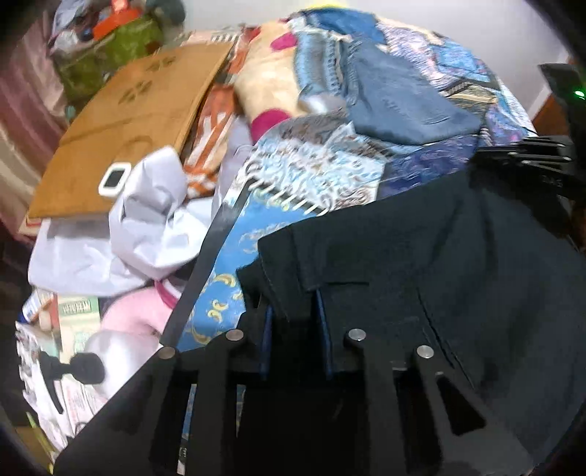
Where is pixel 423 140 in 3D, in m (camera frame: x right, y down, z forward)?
(0.171, -0.127, 0.243)

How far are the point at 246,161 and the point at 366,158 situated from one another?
117mm

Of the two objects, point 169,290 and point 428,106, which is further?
point 428,106

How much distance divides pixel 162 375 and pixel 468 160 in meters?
0.285

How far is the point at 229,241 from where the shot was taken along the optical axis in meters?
0.164

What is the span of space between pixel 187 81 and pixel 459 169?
43.0cm

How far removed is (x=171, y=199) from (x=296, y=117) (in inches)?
6.00

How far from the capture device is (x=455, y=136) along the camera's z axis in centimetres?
22.3

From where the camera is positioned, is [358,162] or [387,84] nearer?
[358,162]

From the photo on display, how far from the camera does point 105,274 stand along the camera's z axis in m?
0.236

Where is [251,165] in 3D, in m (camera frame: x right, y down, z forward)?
(-0.036, -0.061, 0.183)

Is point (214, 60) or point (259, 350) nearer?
point (259, 350)

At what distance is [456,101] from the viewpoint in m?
0.290

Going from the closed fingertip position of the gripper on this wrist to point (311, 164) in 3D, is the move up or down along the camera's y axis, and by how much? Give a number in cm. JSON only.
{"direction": "up", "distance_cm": 10.2}

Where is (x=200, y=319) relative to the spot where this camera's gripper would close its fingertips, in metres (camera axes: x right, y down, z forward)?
(-0.064, 0.022, 0.007)

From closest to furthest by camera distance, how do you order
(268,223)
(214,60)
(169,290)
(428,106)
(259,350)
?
(259,350)
(268,223)
(169,290)
(428,106)
(214,60)

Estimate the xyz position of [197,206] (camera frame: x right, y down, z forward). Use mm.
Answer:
(-117, -36, 254)

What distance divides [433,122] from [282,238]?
30.3cm

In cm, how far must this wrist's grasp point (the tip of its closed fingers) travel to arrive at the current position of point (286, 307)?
2.2

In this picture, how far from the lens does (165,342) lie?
12.7cm

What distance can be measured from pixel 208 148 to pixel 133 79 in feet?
1.080

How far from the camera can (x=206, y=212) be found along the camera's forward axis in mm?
250

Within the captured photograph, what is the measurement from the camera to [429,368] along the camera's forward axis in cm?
5.4

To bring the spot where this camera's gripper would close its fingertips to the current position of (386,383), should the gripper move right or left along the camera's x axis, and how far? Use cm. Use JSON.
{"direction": "right", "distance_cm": 2.7}

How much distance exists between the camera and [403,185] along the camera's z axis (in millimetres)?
184

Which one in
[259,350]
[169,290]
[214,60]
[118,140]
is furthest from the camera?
[214,60]

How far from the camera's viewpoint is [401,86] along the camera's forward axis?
0.305 m
